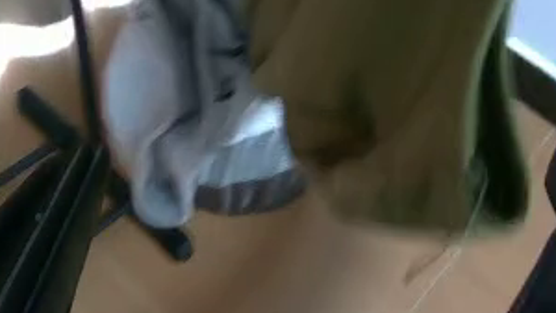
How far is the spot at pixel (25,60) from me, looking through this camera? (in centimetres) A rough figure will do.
About 103 centimetres.
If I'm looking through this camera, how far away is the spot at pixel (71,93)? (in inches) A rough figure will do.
About 40 inches.
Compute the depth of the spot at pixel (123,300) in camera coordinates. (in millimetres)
About 841 millimetres.
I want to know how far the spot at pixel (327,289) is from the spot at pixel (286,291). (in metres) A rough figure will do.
About 0.07 metres.
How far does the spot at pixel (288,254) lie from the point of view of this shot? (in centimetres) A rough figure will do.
About 94 centimetres.
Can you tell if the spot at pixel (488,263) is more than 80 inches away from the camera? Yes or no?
No.
